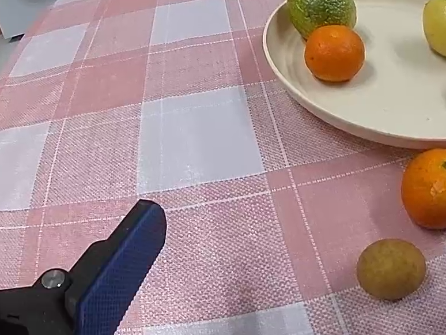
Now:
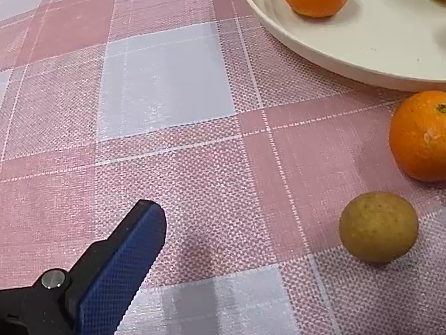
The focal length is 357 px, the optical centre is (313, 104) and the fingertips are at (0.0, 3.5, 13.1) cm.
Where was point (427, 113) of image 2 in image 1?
[433, 170]
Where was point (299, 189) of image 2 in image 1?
[322, 238]
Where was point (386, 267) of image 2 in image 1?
[398, 303]
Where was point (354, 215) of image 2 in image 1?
[369, 258]
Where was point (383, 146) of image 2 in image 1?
[395, 199]
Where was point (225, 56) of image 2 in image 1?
[252, 119]
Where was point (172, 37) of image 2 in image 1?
[203, 101]
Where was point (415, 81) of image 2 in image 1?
[424, 140]
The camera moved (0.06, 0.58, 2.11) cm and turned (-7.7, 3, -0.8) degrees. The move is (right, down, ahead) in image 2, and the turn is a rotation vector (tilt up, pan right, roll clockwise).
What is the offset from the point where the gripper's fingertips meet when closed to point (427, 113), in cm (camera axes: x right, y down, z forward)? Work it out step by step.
In image 1: (433, 170)
Lens distortion: too large to triangulate
Depth: about 13.1 cm
Right of the camera = (x - centre x) * depth / focal length = (427 - 313) * 13.1 / 357 = 4.2 cm
Down from the camera = (y - centre y) * depth / focal length = (113 - 104) * 13.1 / 357 = 0.3 cm
From the fingertips = (right, down, depth) - fingertips = (4.2, 0.3, 13.1) - (0.0, 3.5, 13.1) = (4.2, -3.2, 0.0) cm
Between the fingers? no
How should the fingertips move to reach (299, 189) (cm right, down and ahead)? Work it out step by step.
In image 1: (322, 238)
Lens distortion: small
Corrected for the turn = (322, 238) rotated by (7.7, -3, 0.8) degrees = (302, 186)
Parallax in x = 302 - 299 = 3 px, too small to triangulate
Depth: about 13.7 cm
Right of the camera = (x - centre x) * depth / focal length = (299 - 313) * 13.7 / 357 = -0.5 cm
Down from the camera = (y - centre y) * depth / focal length = (189 - 104) * 13.7 / 357 = 3.3 cm
From the fingertips = (right, down, depth) - fingertips = (-0.5, 3.3, 13.7) - (0.0, 3.5, 13.1) = (-0.5, -0.2, 0.6) cm
Between the fingers? maybe
